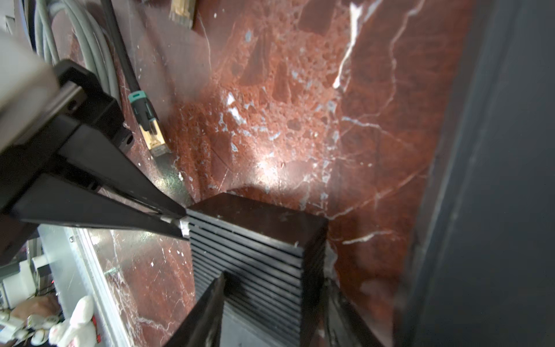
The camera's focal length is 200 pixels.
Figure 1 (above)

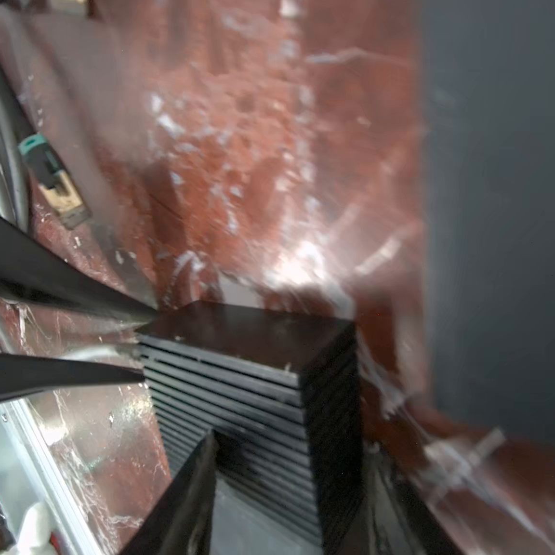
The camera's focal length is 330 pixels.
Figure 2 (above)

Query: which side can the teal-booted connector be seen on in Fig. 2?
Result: left
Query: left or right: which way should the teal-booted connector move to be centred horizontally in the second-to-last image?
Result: right
